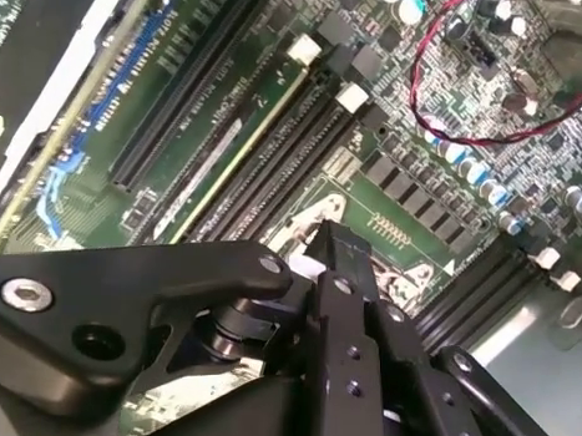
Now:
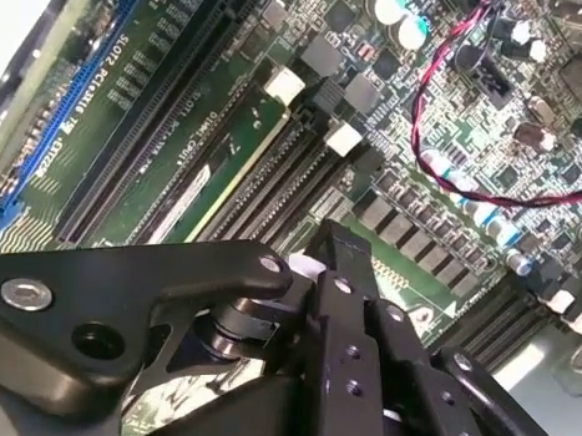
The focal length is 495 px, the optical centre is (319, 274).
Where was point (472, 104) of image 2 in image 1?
[465, 75]
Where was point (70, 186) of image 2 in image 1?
[122, 140]
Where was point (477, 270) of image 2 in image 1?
[473, 231]
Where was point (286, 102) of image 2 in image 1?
[305, 62]
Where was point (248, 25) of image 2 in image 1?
[274, 3]
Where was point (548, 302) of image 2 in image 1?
[537, 257]
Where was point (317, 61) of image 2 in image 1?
[331, 34]
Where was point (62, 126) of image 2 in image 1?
[120, 87]
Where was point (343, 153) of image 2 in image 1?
[352, 110]
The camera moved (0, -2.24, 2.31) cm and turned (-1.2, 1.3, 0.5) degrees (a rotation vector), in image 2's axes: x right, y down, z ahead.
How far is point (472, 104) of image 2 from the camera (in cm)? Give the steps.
In image 1: (465, 75)
Lens distortion: small
Corrected for the turn = (465, 75) rotated by (1.2, -1.3, -0.5) degrees = (452, 63)
Disparity in y = 63 - 104 = -41 px
Pixels from centre = 63 - 274 = -211 px
Depth = (focal length * move down - pixels from centre * move ahead) / disparity = (495 * (-2.24) - (-211) * 2.31) / (-41) = (-1108.8 - (-487.41)) / (-41) = -621.39 / (-41) = 15.2 cm
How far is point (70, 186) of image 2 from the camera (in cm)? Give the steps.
In image 1: (122, 140)
Lens distortion: small
Corrected for the turn = (122, 140) rotated by (1.2, -1.3, -0.5) degrees = (106, 129)
Disparity in y = 129 - 186 = -57 px
Pixels from centre = 129 - 274 = -145 px
Depth = (focal length * move down - pixels from centre * move ahead) / disparity = (495 * (-2.24) - (-145) * 2.31) / (-57) = (-1108.8 - (-334.95)) / (-57) = -773.85 / (-57) = 13.6 cm
